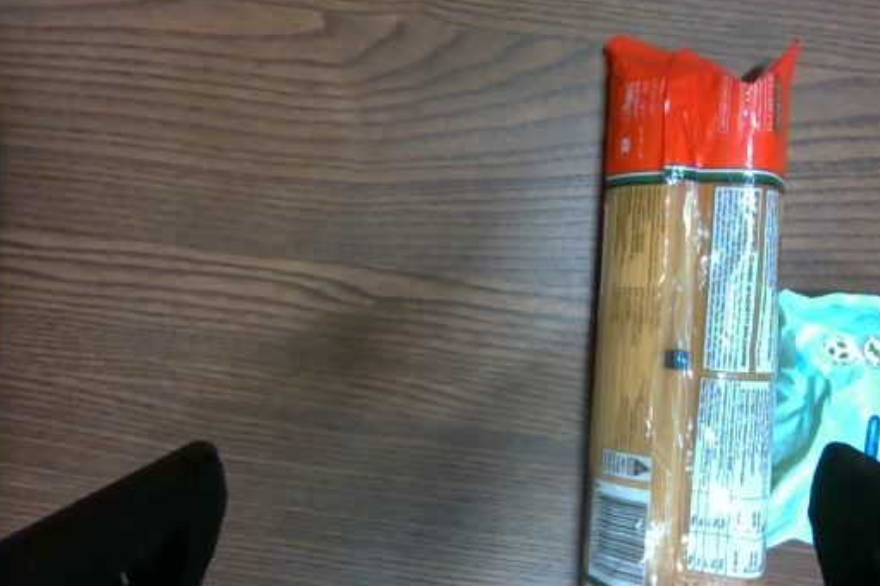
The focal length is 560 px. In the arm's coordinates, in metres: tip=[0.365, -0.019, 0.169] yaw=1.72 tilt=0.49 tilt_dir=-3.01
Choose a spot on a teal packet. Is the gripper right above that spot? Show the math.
Teal packet: at (853, 373)
Spot straight below the gripper: (503, 357)
Gap right in the image ≈ 0.152 m
Gap up in the image ≈ -0.002 m
Image right, in the arm's axes = (cos(yaw), sin(yaw)) = (cos(1.72), sin(1.72)) = (-0.149, 0.989)
Image up, in the arm's axes = (-sin(yaw), cos(yaw)) = (-0.989, -0.149)
Move = gap right × image right + gap up × image up = 0.152 × (-0.149, 0.989) + (-0.002) × (-0.989, -0.149) = (-0.021, 0.151) m
Target = tip + move = (0.365, -0.019) + (-0.021, 0.151) = (0.344, 0.132) m
Distance to move = √((-0.021)² + 0.151²) = 0.152 m
Lined up (within 0.02 m)? 0.152 ≥ 0.02, so no
